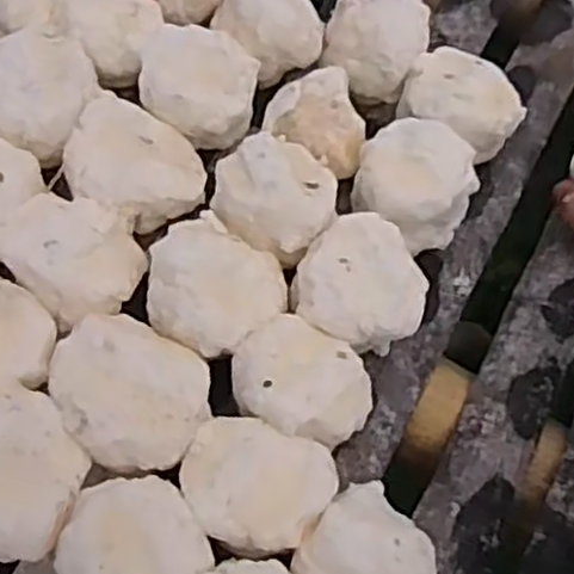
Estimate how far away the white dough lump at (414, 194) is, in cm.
50.8
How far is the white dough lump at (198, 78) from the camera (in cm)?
53.6
